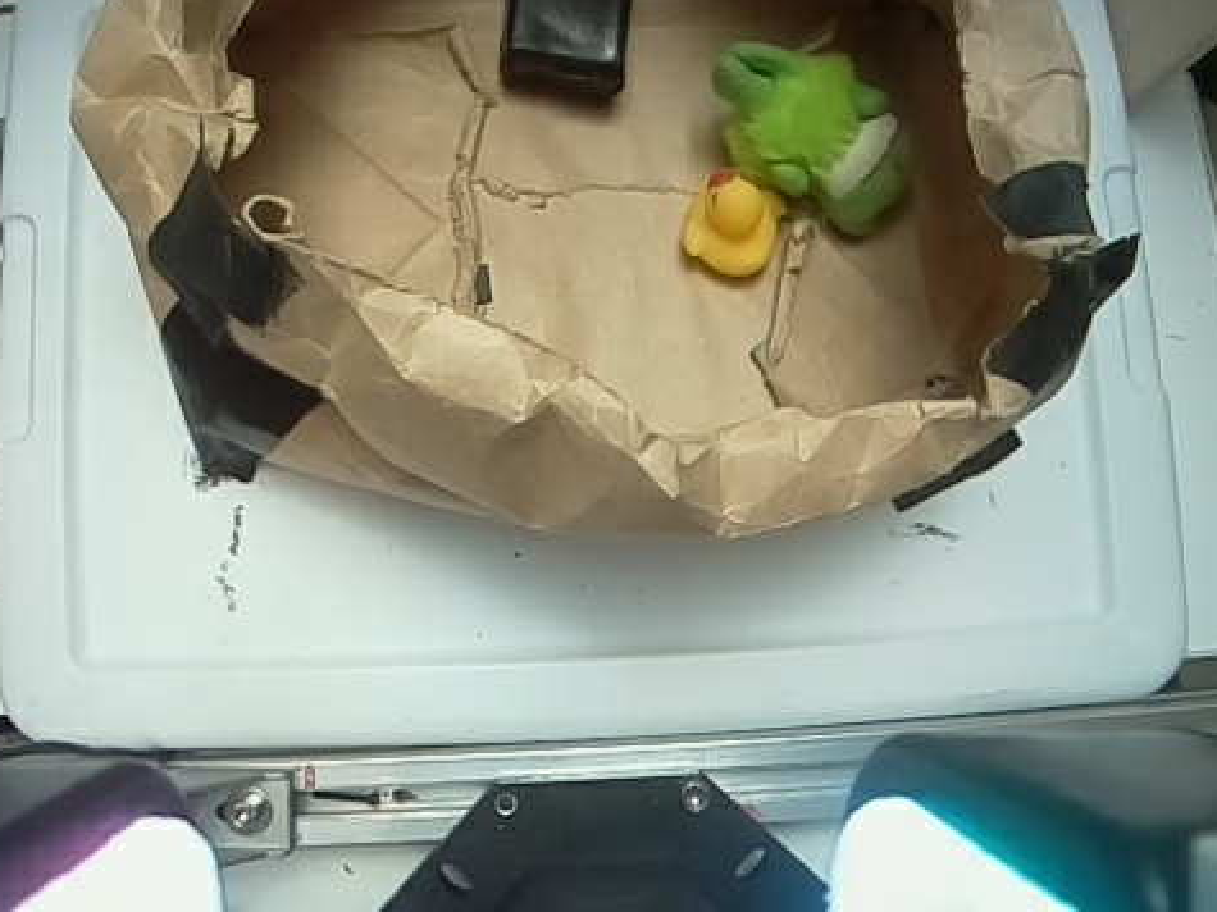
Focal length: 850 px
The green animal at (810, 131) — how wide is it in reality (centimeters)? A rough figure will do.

5 centimeters

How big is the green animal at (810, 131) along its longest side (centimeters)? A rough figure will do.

7 centimeters

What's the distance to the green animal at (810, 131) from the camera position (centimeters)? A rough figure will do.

27 centimeters

